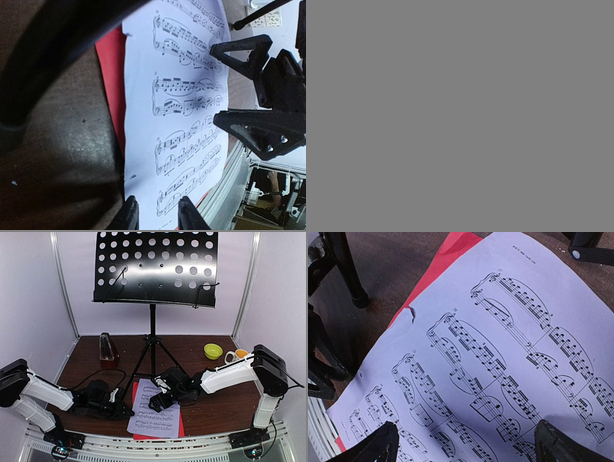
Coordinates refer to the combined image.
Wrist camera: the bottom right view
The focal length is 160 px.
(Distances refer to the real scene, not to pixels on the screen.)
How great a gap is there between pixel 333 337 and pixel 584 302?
281 mm

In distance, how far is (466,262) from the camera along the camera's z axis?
126mm

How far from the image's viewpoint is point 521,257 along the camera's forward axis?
0.372 feet

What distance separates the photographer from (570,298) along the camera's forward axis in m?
0.098

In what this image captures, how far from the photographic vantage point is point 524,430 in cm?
9.5

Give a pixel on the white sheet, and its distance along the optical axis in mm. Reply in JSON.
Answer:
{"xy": [499, 352], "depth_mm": 108}

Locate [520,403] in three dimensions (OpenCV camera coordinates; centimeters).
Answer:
(3.8, 3.8, 9.8)

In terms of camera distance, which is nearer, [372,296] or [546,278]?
[546,278]

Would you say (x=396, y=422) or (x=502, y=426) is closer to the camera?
(x=502, y=426)

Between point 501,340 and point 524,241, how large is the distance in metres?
0.091

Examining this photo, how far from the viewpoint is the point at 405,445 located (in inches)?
4.64

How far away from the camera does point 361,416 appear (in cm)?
13.7

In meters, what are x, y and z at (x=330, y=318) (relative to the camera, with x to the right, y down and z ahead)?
(-0.199, -0.041, 0.184)

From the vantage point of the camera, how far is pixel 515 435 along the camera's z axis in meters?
0.096

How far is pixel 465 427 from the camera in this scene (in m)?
0.106

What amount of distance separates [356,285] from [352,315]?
0.193 feet

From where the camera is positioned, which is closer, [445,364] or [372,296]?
[445,364]

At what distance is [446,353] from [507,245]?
10.5 cm
